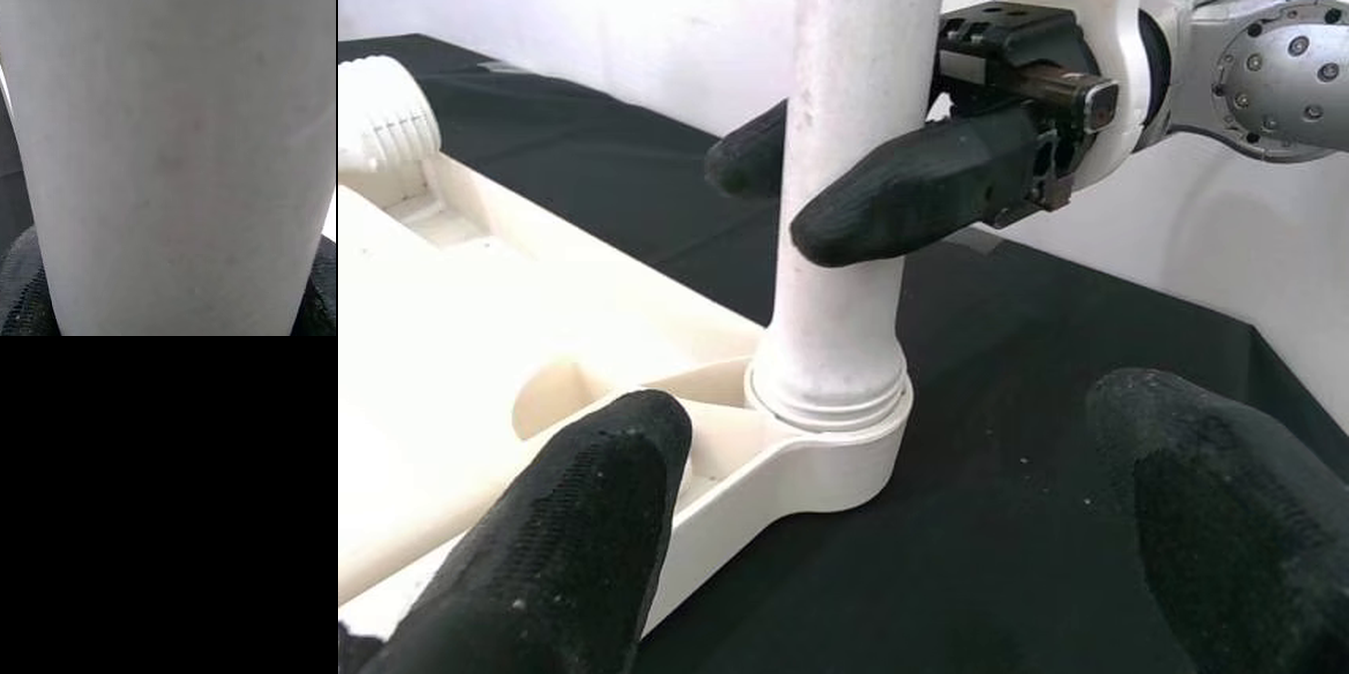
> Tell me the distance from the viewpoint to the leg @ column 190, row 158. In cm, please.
4.8 cm
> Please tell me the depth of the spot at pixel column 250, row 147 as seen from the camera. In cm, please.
4.9 cm
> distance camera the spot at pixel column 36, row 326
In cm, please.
6.0 cm
